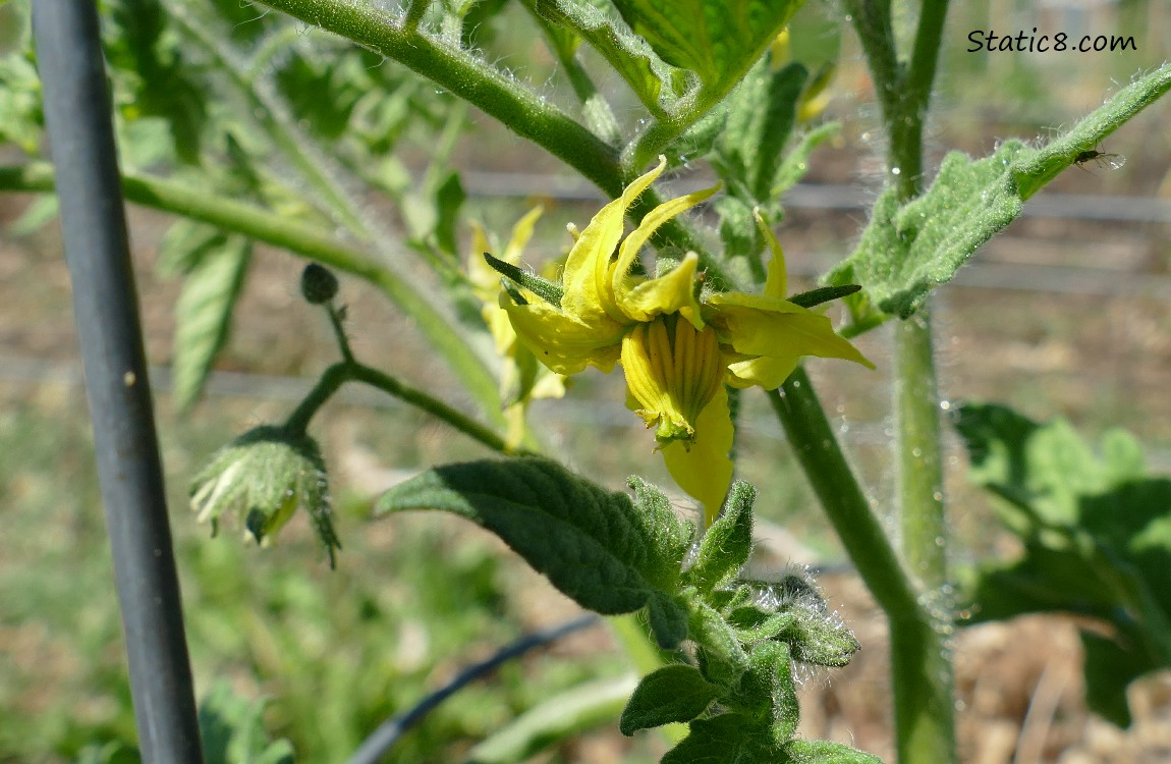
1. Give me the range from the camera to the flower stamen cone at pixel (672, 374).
It's 0.131 m away.
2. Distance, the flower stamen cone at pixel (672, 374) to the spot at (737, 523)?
It comes to 0.014 m.
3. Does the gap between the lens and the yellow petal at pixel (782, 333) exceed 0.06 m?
Yes.
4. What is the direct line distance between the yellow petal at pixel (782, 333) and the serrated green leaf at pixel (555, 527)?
~0.025 m
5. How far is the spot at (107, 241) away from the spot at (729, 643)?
Around 0.061 m, point to point.
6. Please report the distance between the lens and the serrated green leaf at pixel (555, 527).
The serrated green leaf at pixel (555, 527) sits about 0.119 m away.
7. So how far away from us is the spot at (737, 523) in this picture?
The spot at (737, 523) sits about 0.131 m away.
